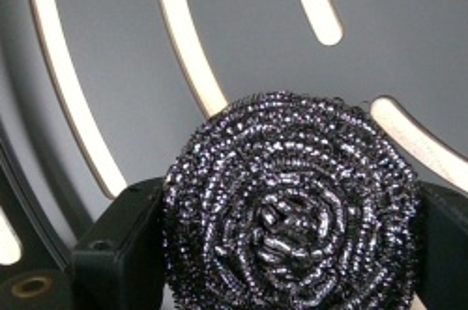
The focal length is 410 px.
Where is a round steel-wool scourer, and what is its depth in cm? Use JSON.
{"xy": [292, 198], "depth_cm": 7.0}
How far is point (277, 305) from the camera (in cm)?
7.1
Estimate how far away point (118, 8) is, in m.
0.126
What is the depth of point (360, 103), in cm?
12.3
